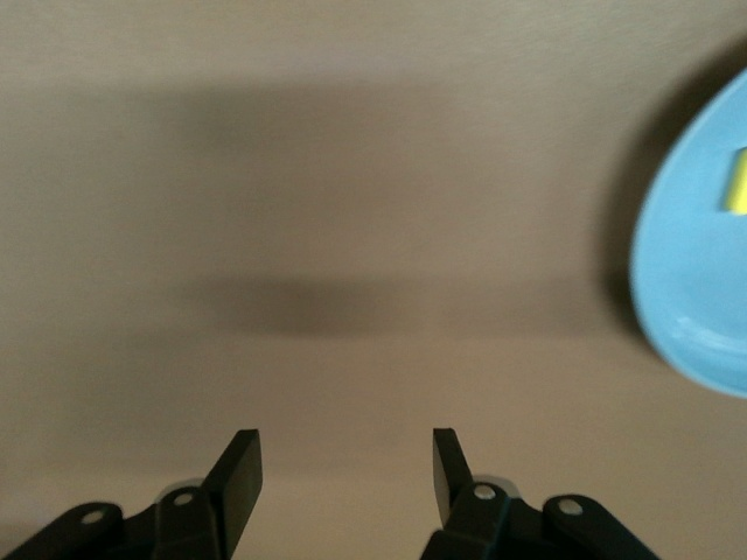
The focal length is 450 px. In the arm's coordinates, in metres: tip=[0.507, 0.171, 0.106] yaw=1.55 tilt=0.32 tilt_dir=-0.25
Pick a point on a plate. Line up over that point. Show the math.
Plate: pixel (700, 280)
Where the gripper would land: (369, 306)
Error right in the image ≈ 0.179 m
Error up in the image ≈ 0.022 m
Image right, in the arm's axes = (cos(yaw), sin(yaw)) = (cos(1.55), sin(1.55)) = (0.021, 1.000)
Image up, in the arm's axes = (-sin(yaw), cos(yaw)) = (-1.000, 0.021)
Move = error right * image right + error up * image up = 0.179 * (0.021, 1.000) + 0.022 * (-1.000, 0.021) = (-0.018, 0.179) m
New position = tip + move = (0.507, 0.171) + (-0.018, 0.179) = (0.489, 0.350) m
Length of the move = sqrt((-0.018)^2 + 0.179^2) = 0.180 m
Lined up to begin with (within 0.02 m)? 0.180 >= 0.02, so no
